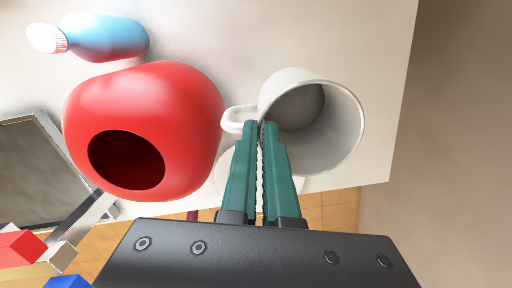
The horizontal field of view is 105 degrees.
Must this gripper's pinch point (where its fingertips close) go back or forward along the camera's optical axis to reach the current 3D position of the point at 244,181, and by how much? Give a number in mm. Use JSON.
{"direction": "back", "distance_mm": 74}

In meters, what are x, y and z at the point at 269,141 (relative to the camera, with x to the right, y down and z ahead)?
(0.009, -0.002, 0.133)

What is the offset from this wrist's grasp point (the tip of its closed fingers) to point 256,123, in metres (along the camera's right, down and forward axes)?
(-0.003, -0.004, -0.011)

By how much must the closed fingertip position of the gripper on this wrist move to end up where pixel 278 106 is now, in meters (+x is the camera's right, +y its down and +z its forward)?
(0.025, -0.034, 0.078)

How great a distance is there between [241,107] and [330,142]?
10.4 centimetres

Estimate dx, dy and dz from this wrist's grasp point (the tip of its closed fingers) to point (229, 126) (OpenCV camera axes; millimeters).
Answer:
(-27, -3, 10)

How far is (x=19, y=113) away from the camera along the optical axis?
0.48m

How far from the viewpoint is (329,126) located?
22.2 cm

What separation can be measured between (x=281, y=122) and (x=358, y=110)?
11.0 cm

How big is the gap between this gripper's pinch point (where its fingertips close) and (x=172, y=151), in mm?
175

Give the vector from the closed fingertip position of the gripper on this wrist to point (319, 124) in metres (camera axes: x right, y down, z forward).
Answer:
(0.075, -0.012, 0.076)

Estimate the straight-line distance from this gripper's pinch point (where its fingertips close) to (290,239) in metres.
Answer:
0.12

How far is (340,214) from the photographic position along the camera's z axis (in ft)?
6.46

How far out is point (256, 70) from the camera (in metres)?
0.44

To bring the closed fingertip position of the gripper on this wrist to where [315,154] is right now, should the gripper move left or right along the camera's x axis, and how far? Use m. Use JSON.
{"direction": "right", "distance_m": 0.060}

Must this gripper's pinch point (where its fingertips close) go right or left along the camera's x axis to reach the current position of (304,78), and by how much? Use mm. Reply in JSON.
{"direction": "right", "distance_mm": 34}

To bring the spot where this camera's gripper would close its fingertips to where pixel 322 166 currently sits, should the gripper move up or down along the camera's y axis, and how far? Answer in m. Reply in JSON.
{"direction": "down", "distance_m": 0.034}

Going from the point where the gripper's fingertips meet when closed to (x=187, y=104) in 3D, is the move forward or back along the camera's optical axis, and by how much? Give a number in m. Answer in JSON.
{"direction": "forward", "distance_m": 0.121}

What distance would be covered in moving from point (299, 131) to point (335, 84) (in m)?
0.12

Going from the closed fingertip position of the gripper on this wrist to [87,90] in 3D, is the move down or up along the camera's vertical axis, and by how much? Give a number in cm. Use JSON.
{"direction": "up", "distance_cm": 6.0}
